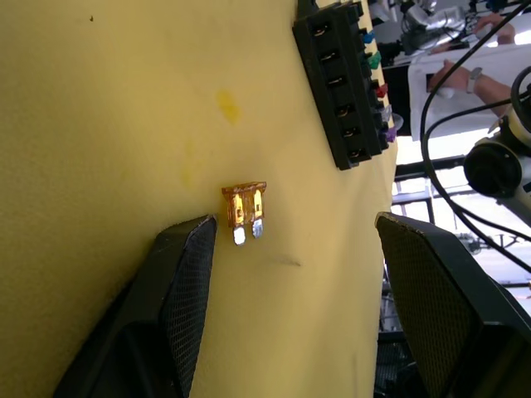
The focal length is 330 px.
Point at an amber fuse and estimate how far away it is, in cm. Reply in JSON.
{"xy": [246, 207], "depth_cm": 10.2}
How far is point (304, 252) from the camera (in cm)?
14.0
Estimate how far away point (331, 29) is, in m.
0.17
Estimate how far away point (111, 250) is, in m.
0.07
